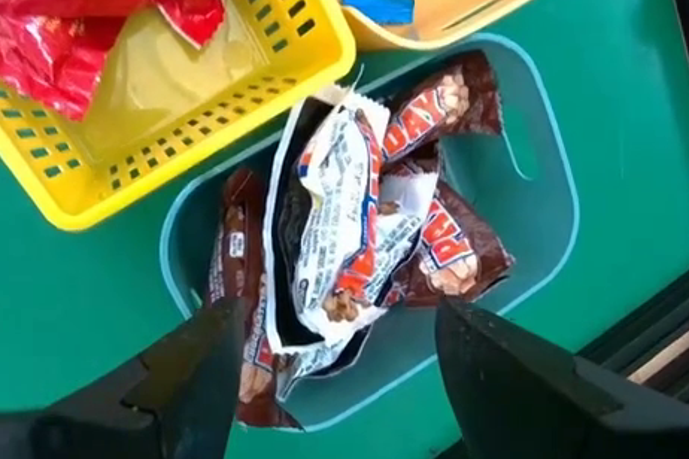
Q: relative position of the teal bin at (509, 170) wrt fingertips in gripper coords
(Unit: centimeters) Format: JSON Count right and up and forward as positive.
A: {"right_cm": 8.3, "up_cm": 1.1, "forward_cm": 11.3}
